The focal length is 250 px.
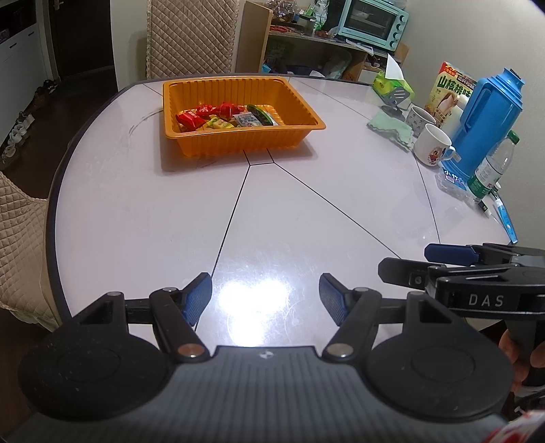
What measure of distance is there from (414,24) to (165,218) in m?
1.652

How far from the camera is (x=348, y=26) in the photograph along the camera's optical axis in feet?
3.392

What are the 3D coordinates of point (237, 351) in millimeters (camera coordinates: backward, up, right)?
(-60, -36, -8)

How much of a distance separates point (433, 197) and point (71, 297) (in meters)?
0.684

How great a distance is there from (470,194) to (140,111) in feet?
2.689

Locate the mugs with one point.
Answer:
(434, 145)

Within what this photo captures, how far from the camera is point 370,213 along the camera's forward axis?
0.415 m

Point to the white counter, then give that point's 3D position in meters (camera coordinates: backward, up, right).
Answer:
[143,218], at (-0.334, -0.003, -0.176)

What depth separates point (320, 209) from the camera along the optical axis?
40.1cm

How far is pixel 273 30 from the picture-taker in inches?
36.45

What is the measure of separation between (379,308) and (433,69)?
152.6 cm

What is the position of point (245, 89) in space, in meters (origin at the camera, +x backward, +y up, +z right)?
(-0.520, 0.283, -0.046)

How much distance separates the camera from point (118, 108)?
19.15 inches

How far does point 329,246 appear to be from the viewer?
362 millimetres

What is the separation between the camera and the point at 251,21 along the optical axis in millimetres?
1024

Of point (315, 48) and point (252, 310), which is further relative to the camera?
point (315, 48)

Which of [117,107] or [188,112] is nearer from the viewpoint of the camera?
[188,112]

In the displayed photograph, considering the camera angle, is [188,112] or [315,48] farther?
[315,48]

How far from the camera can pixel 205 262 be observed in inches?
12.40
